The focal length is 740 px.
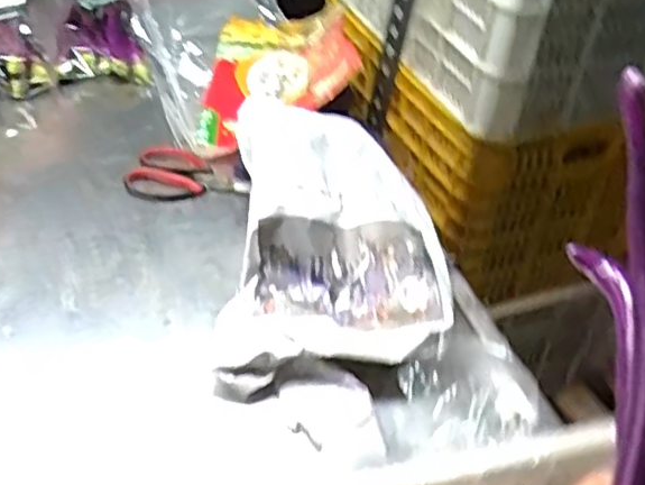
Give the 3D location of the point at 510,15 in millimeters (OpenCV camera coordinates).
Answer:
(237, -286, 925)

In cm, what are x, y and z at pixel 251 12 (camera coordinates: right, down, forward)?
(-12.4, -40.1, 128.8)

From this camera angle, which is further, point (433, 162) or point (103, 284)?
point (433, 162)

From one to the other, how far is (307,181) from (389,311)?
16.0cm

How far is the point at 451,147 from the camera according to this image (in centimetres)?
113.5

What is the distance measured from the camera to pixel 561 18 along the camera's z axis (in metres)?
0.928

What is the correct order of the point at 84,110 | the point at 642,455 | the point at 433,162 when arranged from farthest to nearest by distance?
1. the point at 433,162
2. the point at 84,110
3. the point at 642,455

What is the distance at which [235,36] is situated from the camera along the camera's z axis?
1142 mm

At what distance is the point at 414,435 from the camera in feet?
2.096

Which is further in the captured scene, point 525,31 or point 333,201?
point 525,31

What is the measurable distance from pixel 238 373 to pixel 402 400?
0.146m

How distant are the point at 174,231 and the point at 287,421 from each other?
284 millimetres

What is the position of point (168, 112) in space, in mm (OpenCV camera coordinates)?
(-206, -173, 985)

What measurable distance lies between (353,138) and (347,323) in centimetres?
21.0

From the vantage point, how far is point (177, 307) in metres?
0.729

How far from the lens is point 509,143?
103.3 centimetres

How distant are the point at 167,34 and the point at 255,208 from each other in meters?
0.539

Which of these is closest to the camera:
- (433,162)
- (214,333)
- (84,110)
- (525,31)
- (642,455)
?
(642,455)

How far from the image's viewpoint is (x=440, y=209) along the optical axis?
120.5 centimetres

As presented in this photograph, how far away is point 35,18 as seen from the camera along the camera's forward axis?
3.698 ft

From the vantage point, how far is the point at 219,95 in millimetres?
1062

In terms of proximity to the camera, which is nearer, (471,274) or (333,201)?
(333,201)

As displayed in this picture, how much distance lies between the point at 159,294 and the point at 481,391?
327 millimetres
